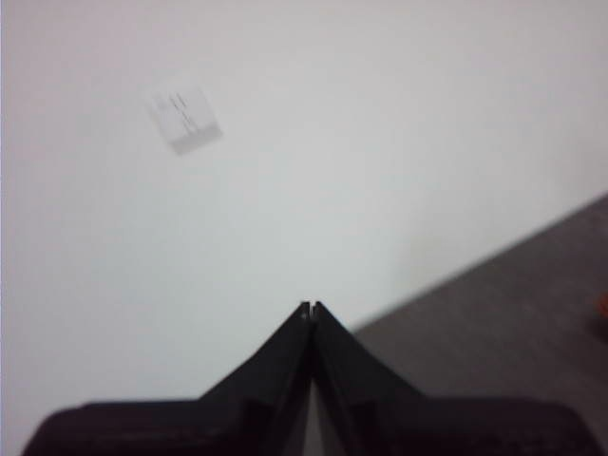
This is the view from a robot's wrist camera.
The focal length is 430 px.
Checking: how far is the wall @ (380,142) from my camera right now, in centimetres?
79.6
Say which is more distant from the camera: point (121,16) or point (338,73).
point (338,73)
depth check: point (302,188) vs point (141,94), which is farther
point (302,188)
